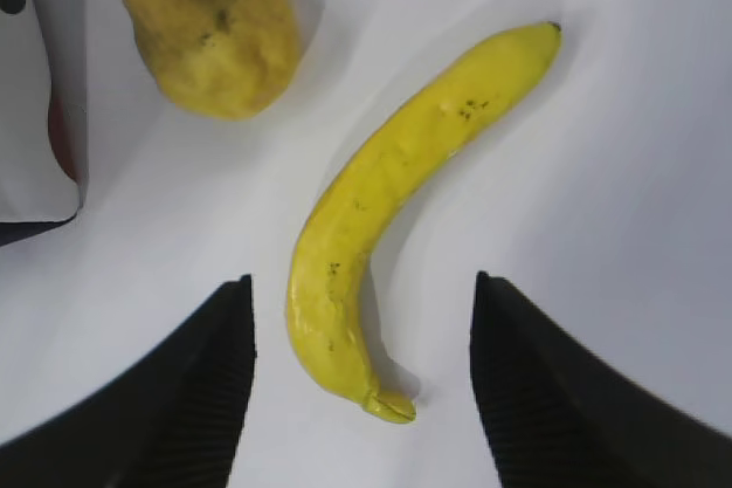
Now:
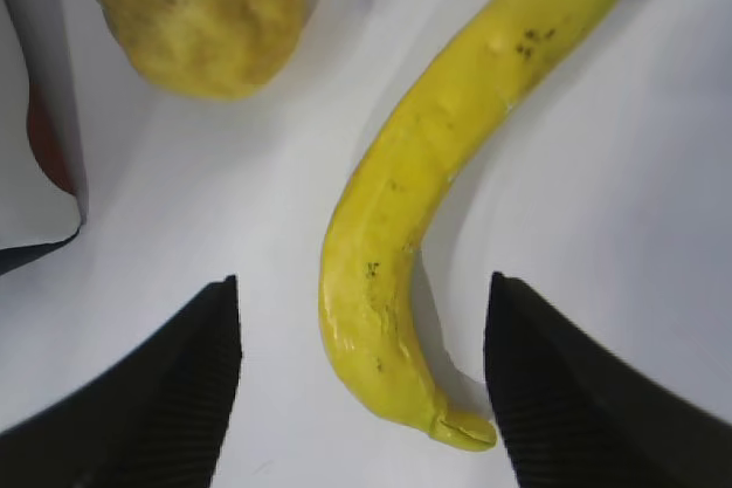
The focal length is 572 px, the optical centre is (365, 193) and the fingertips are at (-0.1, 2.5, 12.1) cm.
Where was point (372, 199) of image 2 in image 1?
[338, 213]
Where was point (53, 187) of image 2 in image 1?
[61, 174]
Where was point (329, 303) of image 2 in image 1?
[295, 293]
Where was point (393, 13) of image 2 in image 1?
[365, 67]
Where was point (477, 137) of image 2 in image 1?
[425, 174]
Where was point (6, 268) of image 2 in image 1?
[9, 240]
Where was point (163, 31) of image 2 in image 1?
[190, 64]
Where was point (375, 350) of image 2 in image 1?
[329, 334]
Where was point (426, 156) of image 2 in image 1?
[384, 184]
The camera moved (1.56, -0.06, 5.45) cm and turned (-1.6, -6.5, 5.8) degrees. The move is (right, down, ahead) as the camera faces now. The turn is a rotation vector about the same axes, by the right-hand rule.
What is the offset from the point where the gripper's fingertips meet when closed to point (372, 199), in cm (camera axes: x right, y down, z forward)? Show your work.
Match in image 1: (338, 213)
Lens distortion: small
With the camera's turn undone = (338, 213) rotated by (1.6, 6.5, -5.8) degrees = (404, 196)
Disparity in x = 404 - 372 = 32 px
Pixels from centre = 404 - 365 = 39 px
Depth = (focal length × move right - pixels from centre × move ahead) / disparity = (572 × 1.56 - 39 × 5.45) / 32 = (892.32 - 212.55) / 32 = 679.77 / 32 = 21.2 cm
Right of the camera = (x - centre x) × depth / focal length = (372 - 365) × 21.2 / 572 = 0.3 cm
Down from the camera = (y - centre y) × depth / focal length = (199 - 193) × 21.2 / 572 = 0.2 cm
Offset = (right, down, depth) - fingertips = (0.3, 0.2, 21.2) - (-0.1, 2.5, 12.1) = (0.4, -2.3, 9.1) cm
Between the fingers? no
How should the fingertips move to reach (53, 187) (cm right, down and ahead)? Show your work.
Match in image 1: (61, 174)
Lens distortion: small
With the camera's turn undone = (61, 174) rotated by (1.6, 6.5, -5.8) degrees = (138, 185)
Disparity in x = 138 - 53 = 85 px
Pixels from centre = 138 - 365 = -227 px
Depth = (focal length × move right - pixels from centre × move ahead) / disparity = (572 × 1.56 - (-227) × 5.45) / 85 = (892.32 - (-1237.15)) / 85 = 2129.47 / 85 = 25.1 cm
Right of the camera ≈ -13.5 cm
Down from the camera ≈ -0.2 cm
Offset = (right, down, depth) - fingertips = (-13.5, -0.2, 25.1) - (-0.1, 2.5, 12.1) = (-13.4, -2.7, 13.0) cm
Between the fingers? no
